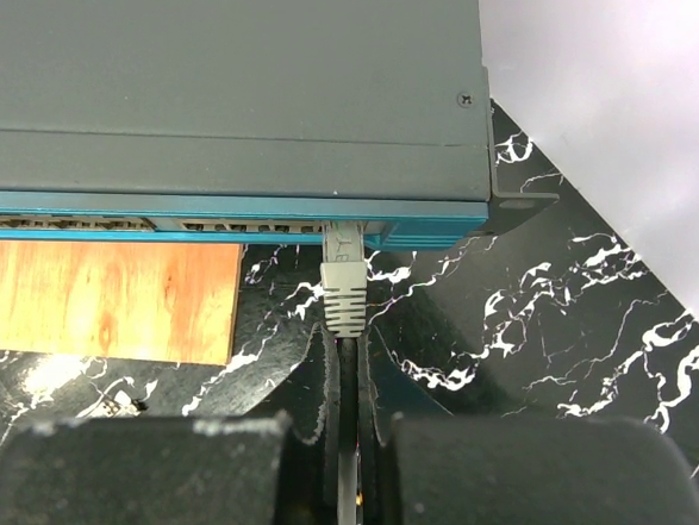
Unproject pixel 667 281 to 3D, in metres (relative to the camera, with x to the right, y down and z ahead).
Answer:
(0.291, 0.017, 0.419)

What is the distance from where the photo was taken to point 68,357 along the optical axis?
41.2 centimetres

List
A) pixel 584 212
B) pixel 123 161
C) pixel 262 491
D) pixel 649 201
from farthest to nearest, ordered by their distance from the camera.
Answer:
pixel 584 212 → pixel 649 201 → pixel 123 161 → pixel 262 491

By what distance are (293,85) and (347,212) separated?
0.036 metres

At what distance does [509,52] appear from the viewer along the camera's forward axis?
40.0 centimetres

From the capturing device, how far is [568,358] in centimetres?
41.2

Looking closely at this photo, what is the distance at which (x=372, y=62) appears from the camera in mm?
127

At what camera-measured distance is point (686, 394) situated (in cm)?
40.6

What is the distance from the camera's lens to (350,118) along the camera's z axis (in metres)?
0.123

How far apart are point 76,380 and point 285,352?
18.5 centimetres

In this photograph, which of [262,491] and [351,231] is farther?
[351,231]

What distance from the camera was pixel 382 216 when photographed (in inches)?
4.83

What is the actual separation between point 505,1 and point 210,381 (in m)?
0.397

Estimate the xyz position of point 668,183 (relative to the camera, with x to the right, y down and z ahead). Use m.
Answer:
(0.241, -0.059, 0.346)

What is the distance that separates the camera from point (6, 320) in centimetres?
40.8

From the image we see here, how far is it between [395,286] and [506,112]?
8.07 inches

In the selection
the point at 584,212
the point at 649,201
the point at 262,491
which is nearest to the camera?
the point at 262,491

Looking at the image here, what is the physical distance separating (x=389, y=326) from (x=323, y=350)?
0.305 m

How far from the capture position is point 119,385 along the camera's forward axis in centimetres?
40.8

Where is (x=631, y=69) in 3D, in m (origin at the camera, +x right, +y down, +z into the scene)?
(0.189, -0.129, 0.309)

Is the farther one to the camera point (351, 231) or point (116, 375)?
point (116, 375)

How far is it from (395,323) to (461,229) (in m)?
0.288
